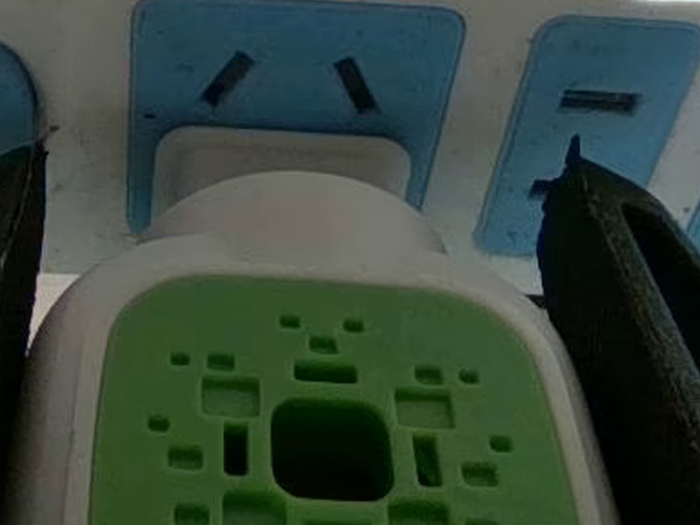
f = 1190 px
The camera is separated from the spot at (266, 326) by 8.8 centimetres.
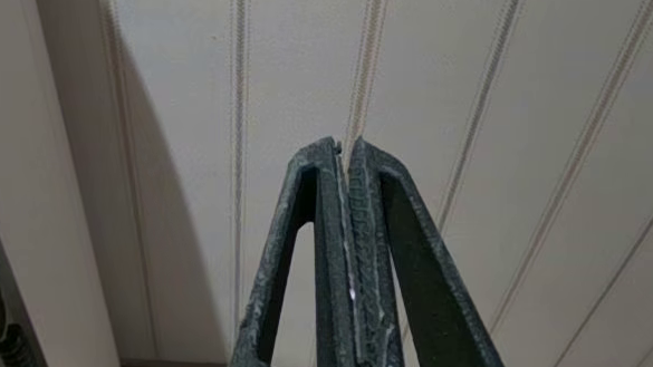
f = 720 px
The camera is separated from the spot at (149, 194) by 79.7 centimetres.
